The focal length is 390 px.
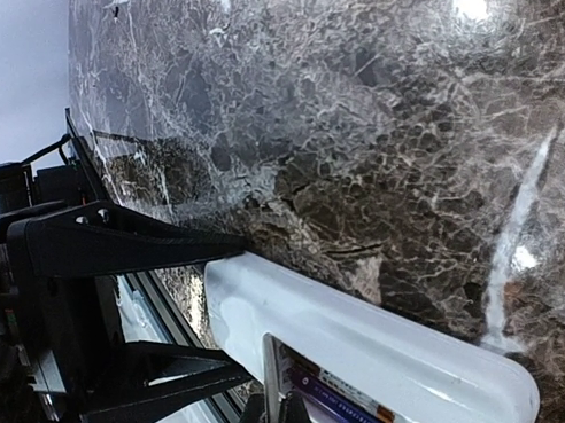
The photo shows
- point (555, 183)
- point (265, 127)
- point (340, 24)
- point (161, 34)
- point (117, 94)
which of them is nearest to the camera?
point (555, 183)

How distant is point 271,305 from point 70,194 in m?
0.401

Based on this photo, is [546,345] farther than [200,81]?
No

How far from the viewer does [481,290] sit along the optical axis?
79 mm

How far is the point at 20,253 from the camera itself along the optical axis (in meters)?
0.117

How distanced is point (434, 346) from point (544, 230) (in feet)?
0.116

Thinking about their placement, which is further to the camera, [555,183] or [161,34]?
[161,34]

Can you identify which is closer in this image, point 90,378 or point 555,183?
point 555,183

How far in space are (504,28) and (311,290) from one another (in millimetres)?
87

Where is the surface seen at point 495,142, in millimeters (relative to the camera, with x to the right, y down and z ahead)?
(43, -14, 70)

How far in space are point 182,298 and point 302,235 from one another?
0.468 feet

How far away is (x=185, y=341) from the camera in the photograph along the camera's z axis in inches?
10.10

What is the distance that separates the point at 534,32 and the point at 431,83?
0.026 meters

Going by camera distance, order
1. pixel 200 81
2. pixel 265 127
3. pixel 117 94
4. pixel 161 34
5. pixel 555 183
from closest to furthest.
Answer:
1. pixel 555 183
2. pixel 265 127
3. pixel 200 81
4. pixel 161 34
5. pixel 117 94

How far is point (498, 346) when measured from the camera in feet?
0.251

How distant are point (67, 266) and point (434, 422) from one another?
122mm

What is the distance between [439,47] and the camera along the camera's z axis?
0.075 meters

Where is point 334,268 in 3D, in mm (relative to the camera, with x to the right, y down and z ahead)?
(16, 17, 118)

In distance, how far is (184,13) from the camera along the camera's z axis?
0.543 ft

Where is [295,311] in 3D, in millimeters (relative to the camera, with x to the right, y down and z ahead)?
(4, 29, 112)

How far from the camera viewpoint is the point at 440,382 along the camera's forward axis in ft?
0.239

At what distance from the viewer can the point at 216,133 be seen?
0.530 ft

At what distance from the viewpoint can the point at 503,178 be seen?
0.230 ft
